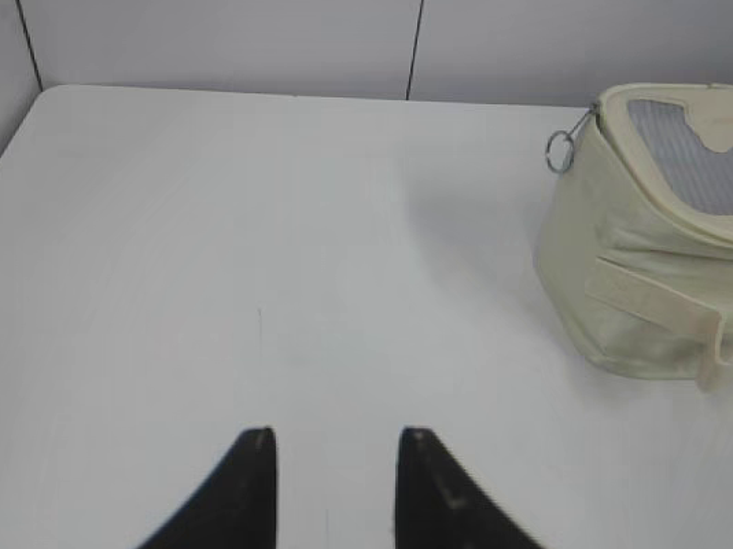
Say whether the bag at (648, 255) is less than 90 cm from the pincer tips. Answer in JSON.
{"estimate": true}

